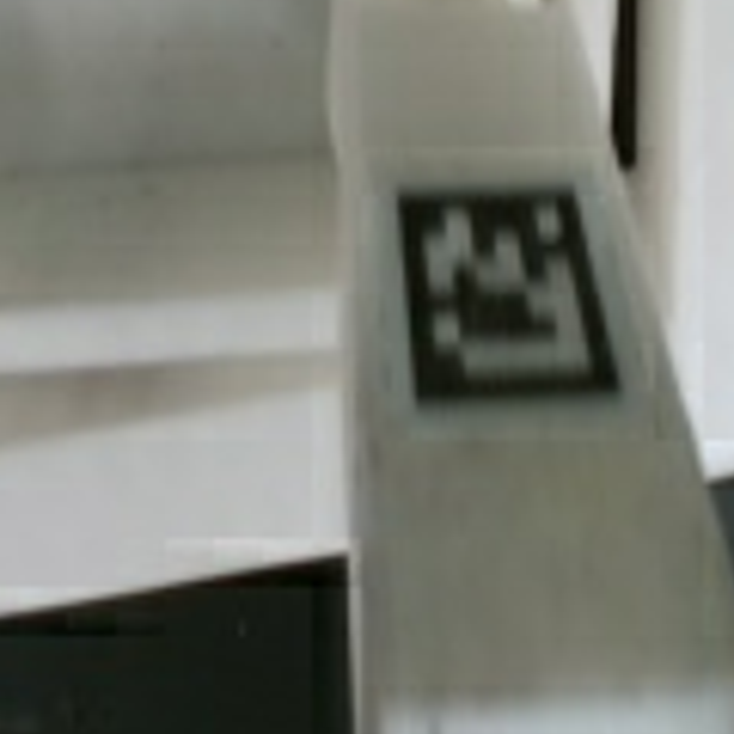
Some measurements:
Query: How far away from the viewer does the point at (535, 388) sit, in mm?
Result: 93
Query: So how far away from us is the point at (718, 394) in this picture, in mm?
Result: 156
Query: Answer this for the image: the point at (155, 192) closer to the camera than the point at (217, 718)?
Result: Yes.
